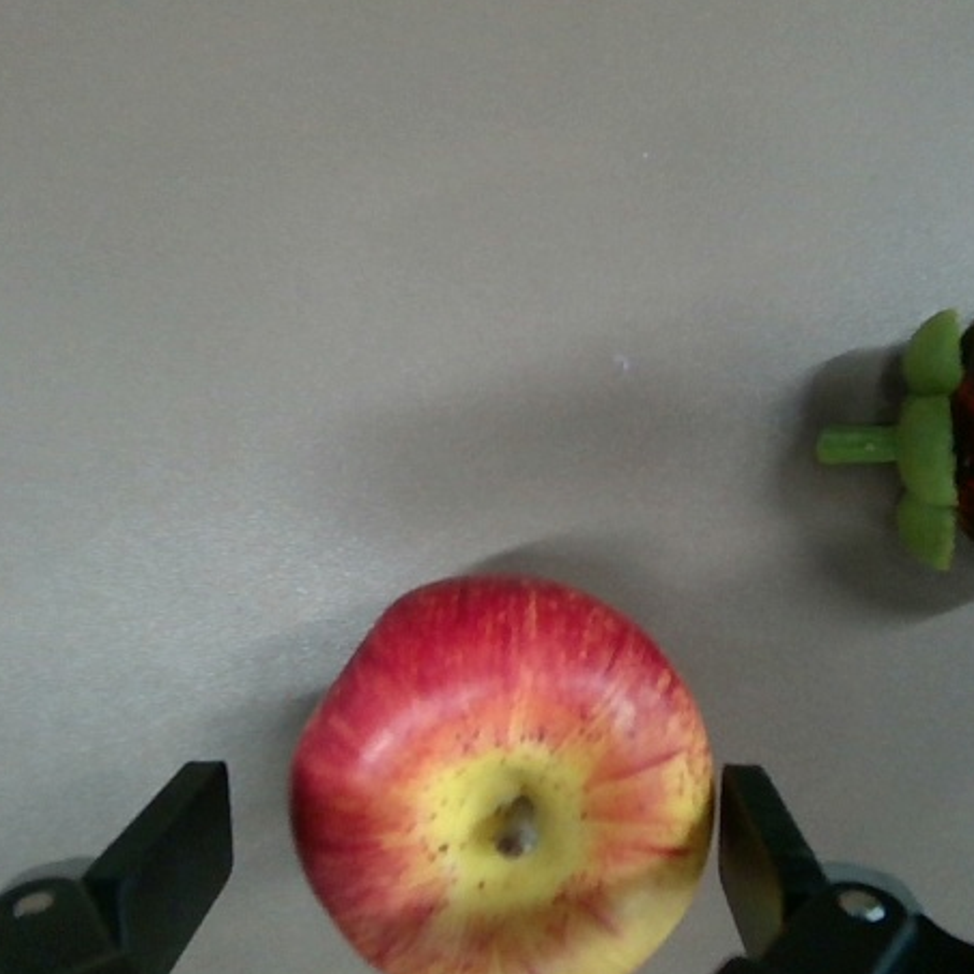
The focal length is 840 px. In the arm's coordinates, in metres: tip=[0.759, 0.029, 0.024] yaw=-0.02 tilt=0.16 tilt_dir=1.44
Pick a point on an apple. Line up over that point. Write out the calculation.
Apple: at (502, 788)
Spot straight below the gripper: (474, 810)
Error right in the picture ≈ 0.006 m
Error up in the picture ≈ 0.013 m
Picture right, in the arm's axes = (cos(yaw), sin(yaw)) = (cos(-0.02), sin(-0.02)) = (1.000, -0.020)
Picture up, in the arm's axes = (-sin(yaw), cos(yaw)) = (0.020, 1.000)
Move = error right × picture right + error up × picture up = 0.006 × (1.000, -0.020) + 0.013 × (0.020, 1.000) = (0.006, 0.013) m
New position = tip + move = (0.759, 0.029) + (0.006, 0.013) = (0.765, 0.042) m
Length of the move = √(0.006² + 0.013²) = 0.014 m
Already lined up (within 0.02 m)? 0.014 < 0.02, so yes
